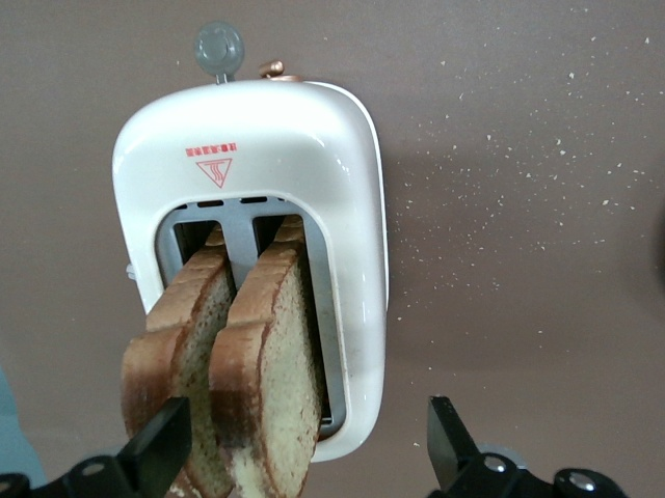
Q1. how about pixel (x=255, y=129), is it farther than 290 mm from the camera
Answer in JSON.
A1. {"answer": false}

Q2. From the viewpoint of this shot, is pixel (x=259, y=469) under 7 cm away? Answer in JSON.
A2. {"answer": false}

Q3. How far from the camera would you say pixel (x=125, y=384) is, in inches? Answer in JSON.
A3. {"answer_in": 6}

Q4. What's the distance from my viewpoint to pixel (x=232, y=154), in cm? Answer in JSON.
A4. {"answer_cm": 18}

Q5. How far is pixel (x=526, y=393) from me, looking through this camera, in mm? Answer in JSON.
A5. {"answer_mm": 399}

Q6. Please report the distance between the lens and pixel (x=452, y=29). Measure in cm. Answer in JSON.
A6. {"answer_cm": 29}

